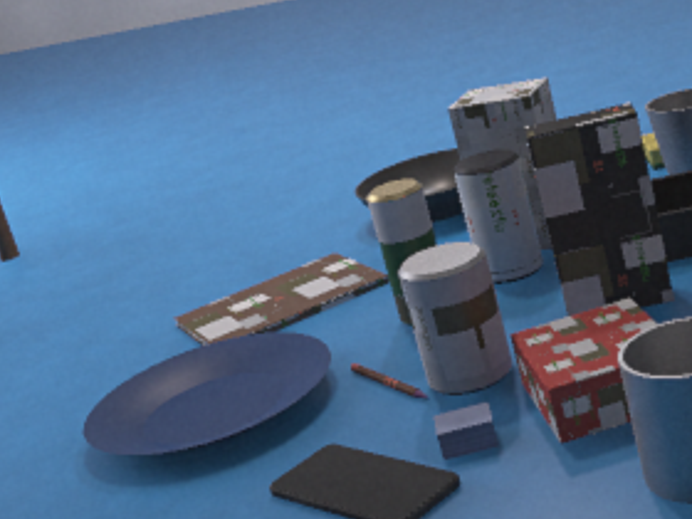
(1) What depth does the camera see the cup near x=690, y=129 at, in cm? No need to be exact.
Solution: About 134 centimeters.
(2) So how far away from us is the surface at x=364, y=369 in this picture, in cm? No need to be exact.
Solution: About 113 centimeters.
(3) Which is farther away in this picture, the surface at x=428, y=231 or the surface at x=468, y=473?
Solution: The surface at x=428, y=231.
